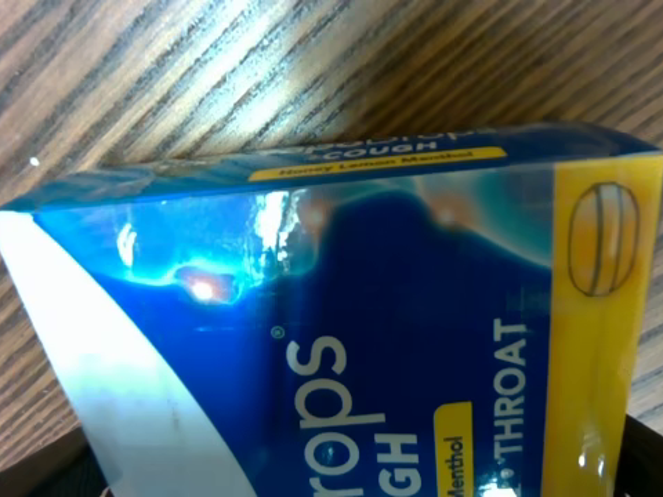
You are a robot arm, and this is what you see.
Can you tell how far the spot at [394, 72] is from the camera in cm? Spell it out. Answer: Seven centimetres
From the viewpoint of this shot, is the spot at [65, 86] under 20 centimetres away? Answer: Yes
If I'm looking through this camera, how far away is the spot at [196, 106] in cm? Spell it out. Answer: Seven centimetres
